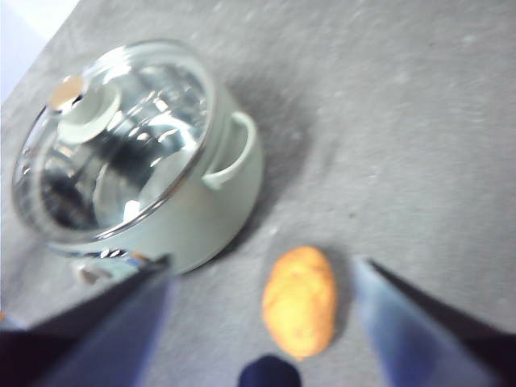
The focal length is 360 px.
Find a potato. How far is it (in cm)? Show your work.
Location: (300, 301)
Edge pixels: (293, 357), (306, 245)
Size in the image = sqrt((306 - 293)^2 + (357 - 245)^2) = 113 px
Real size ≈ 9.6 cm
Depth = focal length * real size / size in the image = 360 * 9.6 / 113 = 30.6 cm
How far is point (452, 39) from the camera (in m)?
0.43
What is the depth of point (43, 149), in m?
0.41
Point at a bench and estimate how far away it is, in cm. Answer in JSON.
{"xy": [419, 121], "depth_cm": 40.2}
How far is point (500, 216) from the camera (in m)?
0.33
